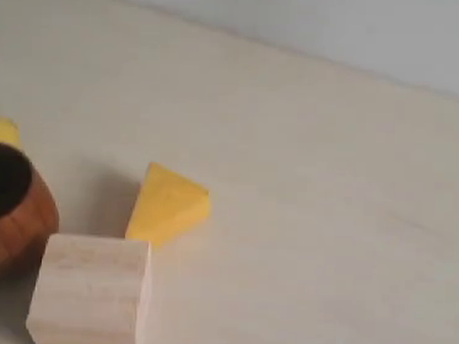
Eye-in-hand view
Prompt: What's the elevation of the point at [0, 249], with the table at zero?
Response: Its height is 5.2 cm.

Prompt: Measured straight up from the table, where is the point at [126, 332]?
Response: It's 5.7 cm up.

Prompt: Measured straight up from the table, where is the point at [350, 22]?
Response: Its height is 4.5 cm.

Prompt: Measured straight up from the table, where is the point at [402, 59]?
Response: Its height is 2.5 cm.

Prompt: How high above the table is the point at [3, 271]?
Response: Its height is 2.9 cm.

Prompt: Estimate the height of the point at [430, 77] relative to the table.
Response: It's 1.6 cm up.

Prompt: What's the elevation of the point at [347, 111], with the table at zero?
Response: Its height is 0.0 cm.

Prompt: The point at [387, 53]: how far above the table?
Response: Its height is 2.7 cm.

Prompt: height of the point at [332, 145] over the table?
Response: It's 0.0 cm up.

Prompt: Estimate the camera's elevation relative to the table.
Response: It's 36.9 cm up.

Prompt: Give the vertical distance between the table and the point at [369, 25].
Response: It's 4.7 cm up.

